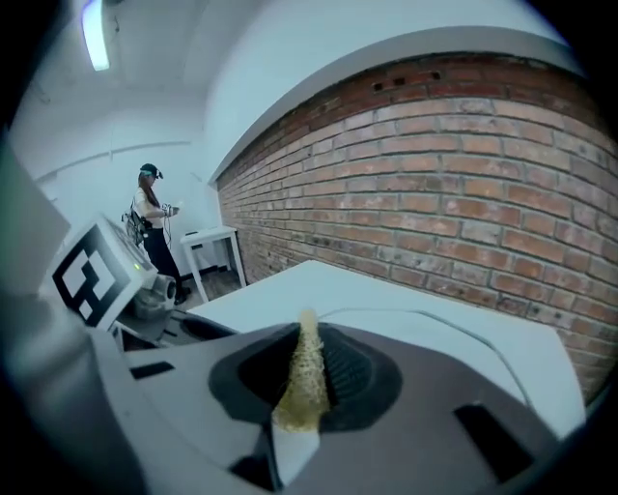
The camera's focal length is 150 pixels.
Depth to the yellow sponge at (x=304, y=383), please.
Roughly 7.7 cm.
what is distance between the yellow sponge at (x=304, y=383) and the point at (x=286, y=225)
They're about 79.5 cm apart.
Checking: how far is the point at (x=187, y=173) from my camera right now?
Looks like 157.4 cm.
Along the viewing direction, how far away is the point at (x=356, y=118)?
Maybe 39.4 cm.
